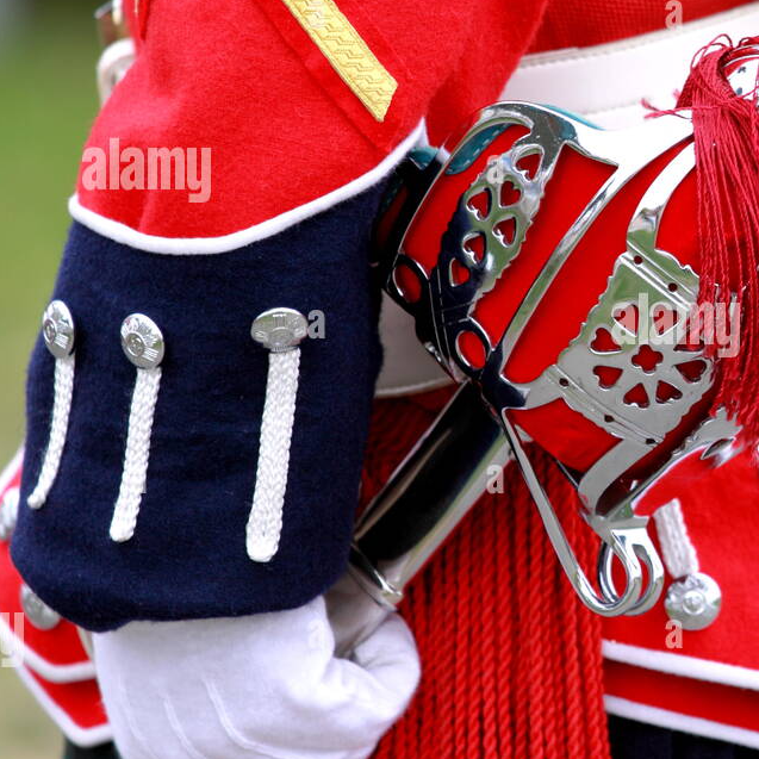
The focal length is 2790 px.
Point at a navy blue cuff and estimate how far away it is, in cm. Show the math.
Pixel: (201, 425)
Endpoints: (87, 627), (375, 187)
Apparent size = sqrt((375 - 87)^2 + (627 - 187)^2) = 526 px
Physical size ≈ 17.6 cm
Depth = focal length * physical size / apparent size = 2790 * 17.6 / 526 = 93.4 cm
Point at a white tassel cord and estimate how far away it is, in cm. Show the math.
Pixel: (273, 455)
Endpoints: (259, 562), (287, 349)
Apparent size = sqrt((287 - 259)^2 + (562 - 349)^2) = 215 px
Physical size ≈ 7.2 cm
Depth = focal length * physical size / apparent size = 2790 * 7.2 / 215 = 93.4 cm
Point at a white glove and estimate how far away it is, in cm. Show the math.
Pixel: (252, 715)
Endpoints: (118, 744), (416, 682)
Apparent size = sqrt((416 - 118)^2 + (744 - 682)^2) = 304 px
Physical size ≈ 10.5 cm
Depth = focal length * physical size / apparent size = 2790 * 10.5 / 304 = 96.4 cm
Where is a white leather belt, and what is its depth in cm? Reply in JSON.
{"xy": [669, 54], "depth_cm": 100.7}
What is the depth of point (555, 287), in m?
0.928
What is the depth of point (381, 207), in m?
0.956
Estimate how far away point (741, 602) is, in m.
1.019
